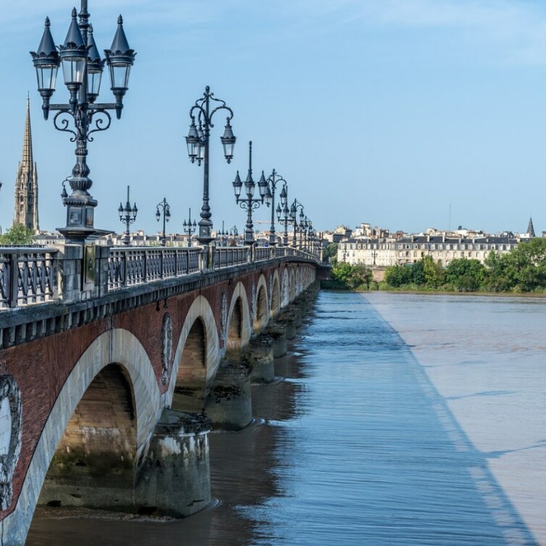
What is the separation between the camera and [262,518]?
19.8 meters

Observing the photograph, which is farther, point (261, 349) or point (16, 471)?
point (261, 349)

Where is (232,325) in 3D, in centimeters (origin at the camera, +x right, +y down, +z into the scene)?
(-140, 183, 3829)

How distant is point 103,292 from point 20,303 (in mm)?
3149

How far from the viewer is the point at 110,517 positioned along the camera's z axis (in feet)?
61.0

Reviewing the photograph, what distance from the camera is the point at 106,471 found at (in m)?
18.9

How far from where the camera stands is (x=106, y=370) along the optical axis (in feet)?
56.8

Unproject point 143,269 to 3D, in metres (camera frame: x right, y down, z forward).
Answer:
(-2.14, -0.07, 18.06)

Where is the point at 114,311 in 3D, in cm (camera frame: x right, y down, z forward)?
(-225, 55, 1554)

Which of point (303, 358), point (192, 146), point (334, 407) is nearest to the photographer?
point (192, 146)

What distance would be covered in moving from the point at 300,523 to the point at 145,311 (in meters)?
4.71

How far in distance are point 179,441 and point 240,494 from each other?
3049 millimetres

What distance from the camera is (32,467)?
40.2 feet

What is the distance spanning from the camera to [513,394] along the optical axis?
1516 inches

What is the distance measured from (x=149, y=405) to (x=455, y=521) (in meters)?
5.85

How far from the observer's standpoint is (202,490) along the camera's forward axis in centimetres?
1993

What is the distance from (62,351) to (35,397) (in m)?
1.16

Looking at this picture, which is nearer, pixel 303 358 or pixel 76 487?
pixel 76 487

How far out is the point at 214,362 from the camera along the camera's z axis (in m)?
29.5

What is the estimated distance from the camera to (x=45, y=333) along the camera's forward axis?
39.6ft

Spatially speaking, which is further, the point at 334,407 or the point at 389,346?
the point at 389,346

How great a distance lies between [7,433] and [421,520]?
34.2ft

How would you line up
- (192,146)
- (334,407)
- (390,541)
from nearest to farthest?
(390,541)
(192,146)
(334,407)
